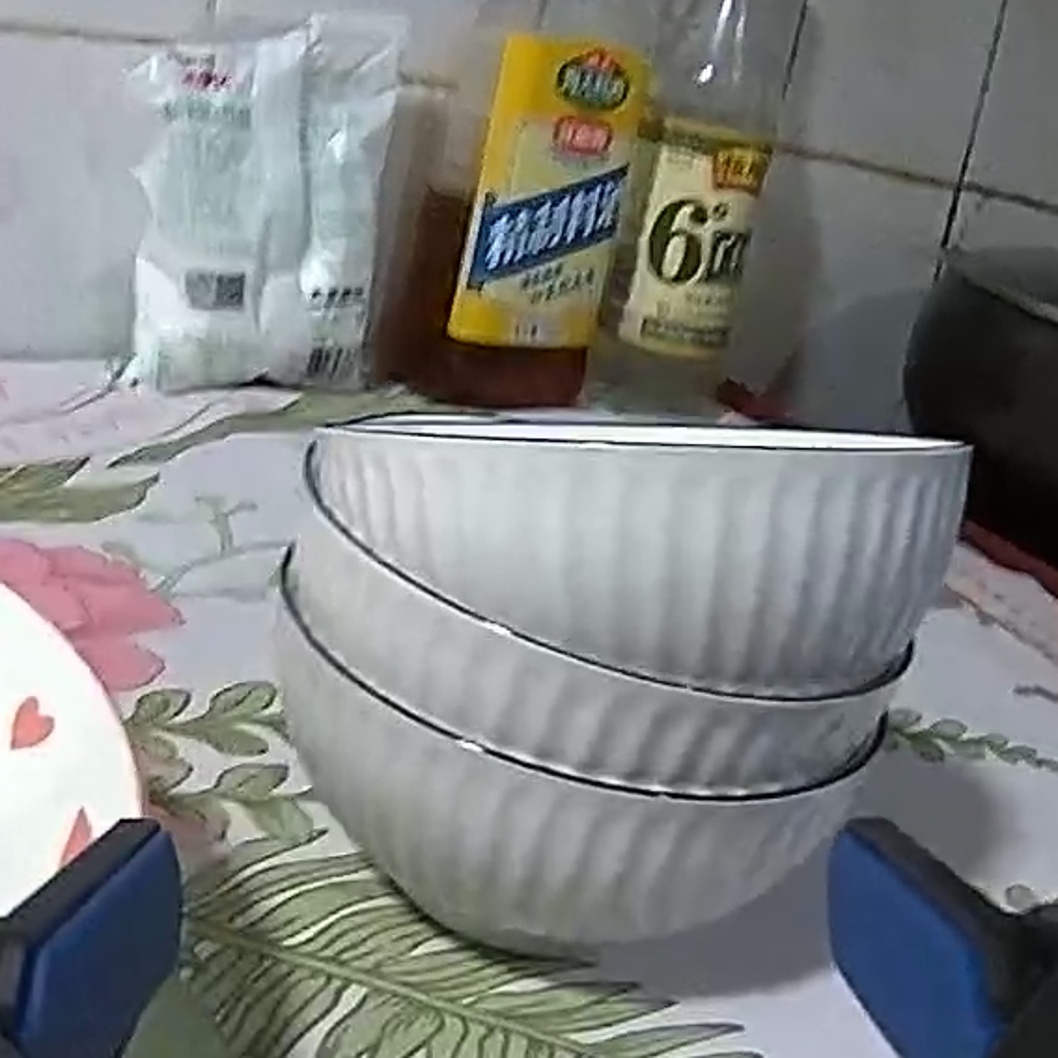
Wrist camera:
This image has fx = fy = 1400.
<question>Would the centre of the photo get closer to the white packet at 265,172 if the white packet at 265,172 were nudged slightly rightward? Answer in JSON.</question>
<answer>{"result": "yes"}</answer>
<question>If the white packet at 265,172 slid sideways at a constant speed, which way, right or left, would get it out of the photo later? Answer in JSON.</question>
<answer>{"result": "right"}</answer>
